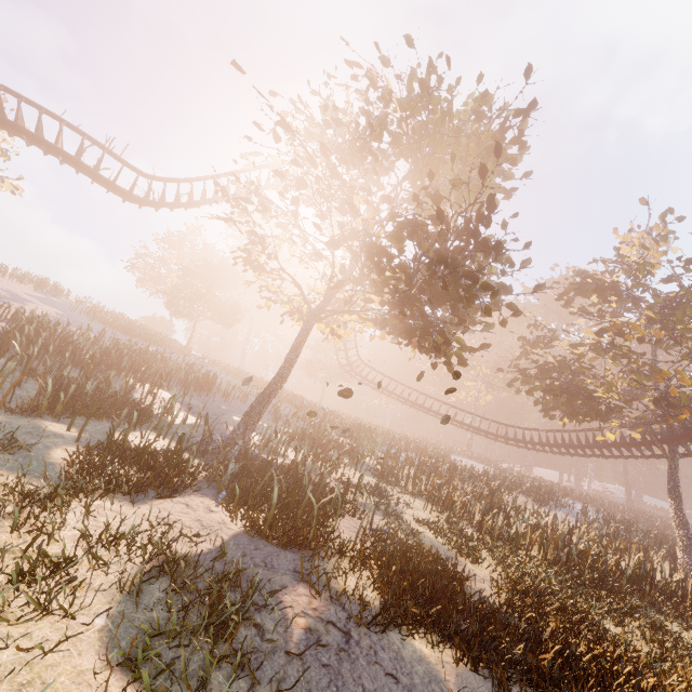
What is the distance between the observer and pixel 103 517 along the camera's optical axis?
18.3 ft

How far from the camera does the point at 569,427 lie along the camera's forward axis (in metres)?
58.6

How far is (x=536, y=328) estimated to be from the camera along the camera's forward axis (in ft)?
83.7

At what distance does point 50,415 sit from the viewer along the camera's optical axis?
8852 mm

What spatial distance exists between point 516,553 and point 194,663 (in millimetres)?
11713

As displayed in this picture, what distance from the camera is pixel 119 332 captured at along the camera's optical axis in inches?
1206

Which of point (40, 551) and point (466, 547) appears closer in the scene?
point (40, 551)

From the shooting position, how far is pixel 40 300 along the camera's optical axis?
2838 centimetres

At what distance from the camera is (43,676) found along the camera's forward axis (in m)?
2.96

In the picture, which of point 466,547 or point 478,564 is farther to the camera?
point 466,547

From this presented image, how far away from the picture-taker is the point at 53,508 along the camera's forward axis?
534 cm

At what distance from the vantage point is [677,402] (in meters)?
17.2

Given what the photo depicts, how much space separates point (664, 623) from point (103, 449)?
16.3 meters

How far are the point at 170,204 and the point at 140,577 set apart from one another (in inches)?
836

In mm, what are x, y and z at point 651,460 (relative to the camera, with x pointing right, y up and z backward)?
(69301, -25880, -78500)

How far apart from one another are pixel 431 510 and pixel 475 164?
13.7 metres

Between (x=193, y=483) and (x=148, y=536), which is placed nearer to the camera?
(x=148, y=536)

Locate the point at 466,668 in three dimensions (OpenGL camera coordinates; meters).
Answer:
(1.72, -4.61, -4.94)

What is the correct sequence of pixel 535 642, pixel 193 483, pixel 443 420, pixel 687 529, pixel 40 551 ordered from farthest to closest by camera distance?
pixel 687 529, pixel 443 420, pixel 193 483, pixel 535 642, pixel 40 551

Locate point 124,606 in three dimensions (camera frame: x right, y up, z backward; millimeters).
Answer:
(-2429, -2857, -3801)

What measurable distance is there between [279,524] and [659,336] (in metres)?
20.4

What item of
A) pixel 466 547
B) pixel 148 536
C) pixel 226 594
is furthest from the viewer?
pixel 466 547

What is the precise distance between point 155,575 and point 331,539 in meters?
3.79
